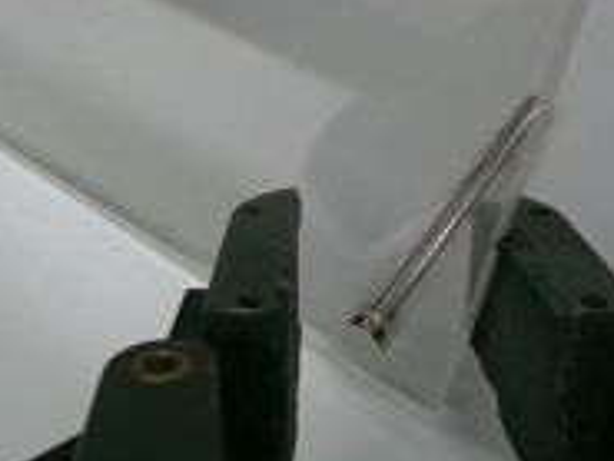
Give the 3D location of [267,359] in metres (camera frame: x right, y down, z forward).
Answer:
(-0.004, 0.013, 0.075)

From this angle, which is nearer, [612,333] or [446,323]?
[612,333]

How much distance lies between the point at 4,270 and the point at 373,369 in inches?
3.17

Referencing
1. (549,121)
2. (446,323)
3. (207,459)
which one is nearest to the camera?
(207,459)

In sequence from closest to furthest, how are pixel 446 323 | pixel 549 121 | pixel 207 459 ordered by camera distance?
pixel 207 459 < pixel 446 323 < pixel 549 121

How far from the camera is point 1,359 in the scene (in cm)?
14.0

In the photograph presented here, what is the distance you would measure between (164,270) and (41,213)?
0.105ft

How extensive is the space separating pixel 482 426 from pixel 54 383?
0.078m

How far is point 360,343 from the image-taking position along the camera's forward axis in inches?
4.74

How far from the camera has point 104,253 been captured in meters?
0.149

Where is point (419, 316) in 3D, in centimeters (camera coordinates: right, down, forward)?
(1.9, 1.4, 11.8)

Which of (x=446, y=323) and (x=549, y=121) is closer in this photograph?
(x=446, y=323)

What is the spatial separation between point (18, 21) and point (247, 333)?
0.492 feet

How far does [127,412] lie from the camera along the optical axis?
6.4 centimetres

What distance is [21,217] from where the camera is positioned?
0.155 metres

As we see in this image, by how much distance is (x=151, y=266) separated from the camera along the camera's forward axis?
0.147 m

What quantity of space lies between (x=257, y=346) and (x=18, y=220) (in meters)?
0.099

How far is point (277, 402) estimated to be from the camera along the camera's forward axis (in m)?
0.077

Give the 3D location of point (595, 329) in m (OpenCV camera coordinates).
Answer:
(0.028, 0.010, 0.070)

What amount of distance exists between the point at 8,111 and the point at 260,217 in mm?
107

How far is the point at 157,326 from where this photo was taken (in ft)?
0.456

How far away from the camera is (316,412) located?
116 millimetres
